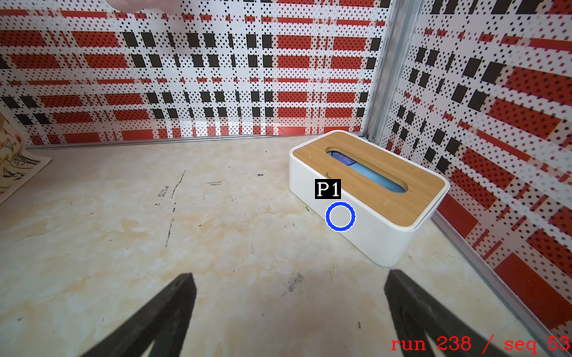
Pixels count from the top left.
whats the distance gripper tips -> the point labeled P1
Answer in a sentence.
From the end effector fingertips to the point labeled P1 it is 0.158 m.
